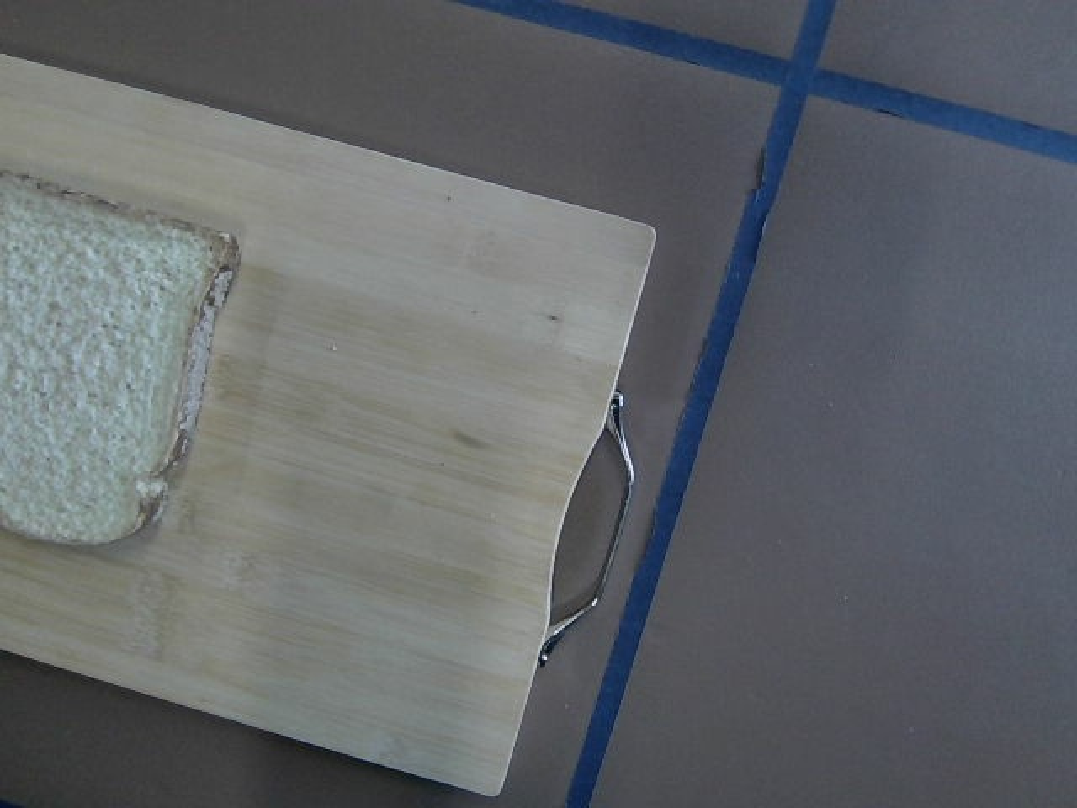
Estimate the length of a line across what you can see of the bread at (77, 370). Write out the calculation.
True span ≈ 14.0 cm
Opposite edges: (33, 537), (122, 205)
Apparent span = √((122 - 33)² + (537 - 205)²) = 344 px
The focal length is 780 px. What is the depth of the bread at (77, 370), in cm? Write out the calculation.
Distance from the camera = focal length × true span / apparent span = 780 × 14.0 / 344 = 31.7 cm
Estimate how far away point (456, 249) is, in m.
0.31
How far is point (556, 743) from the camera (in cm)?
33.2
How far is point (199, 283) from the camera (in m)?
0.31
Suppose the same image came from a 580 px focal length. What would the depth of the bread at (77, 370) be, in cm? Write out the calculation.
Distance from the camera = focal length × true span / apparent span = 580 × 14.0 / 344 = 23.6 cm
